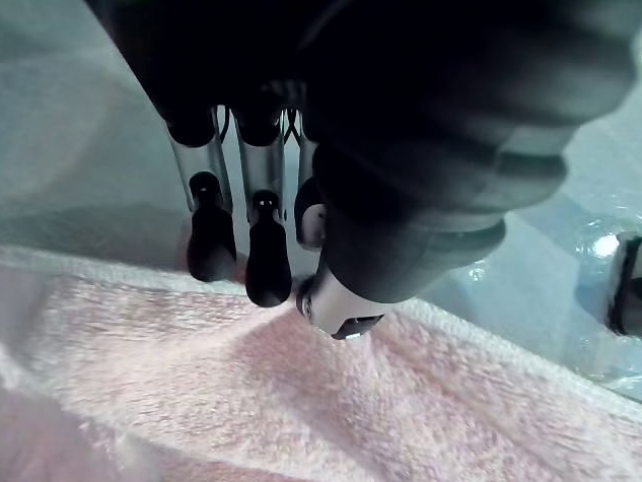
Distance from camera to the spot at (7, 355): does it exceed 80 mm?
Yes.
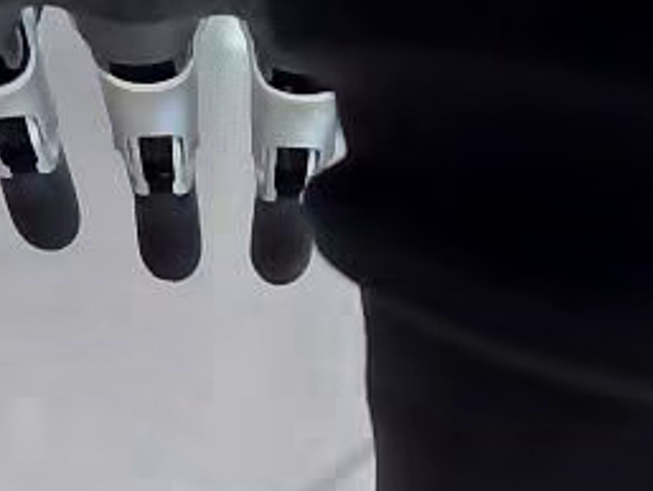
Distance from camera to the spot at (524, 344): does it exceed 80 mm?
No.
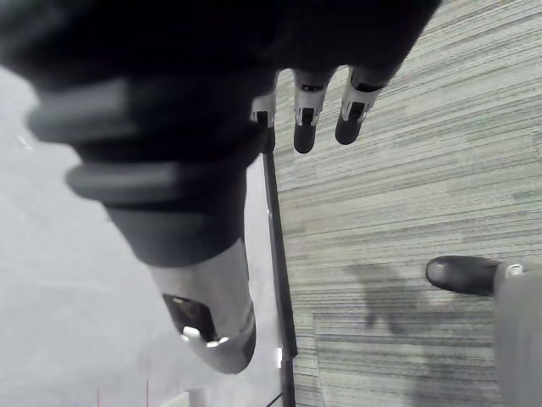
Distance from camera to the spot at (19, 292): does it exceed 200 mm?
Yes.
